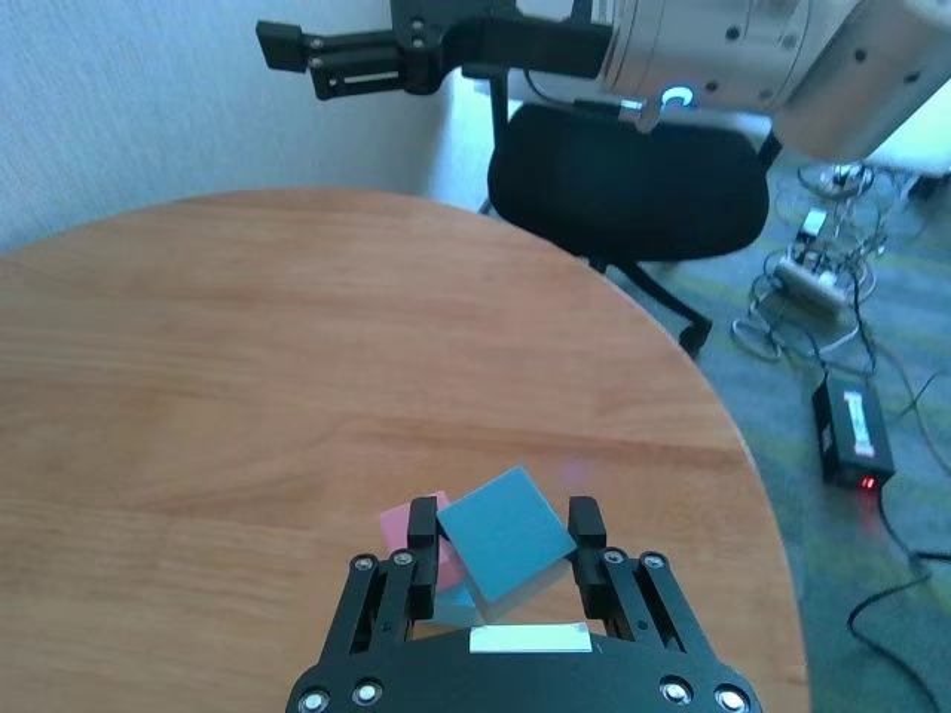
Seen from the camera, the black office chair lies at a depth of 109 cm.
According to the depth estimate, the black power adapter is 116 cm from the camera.
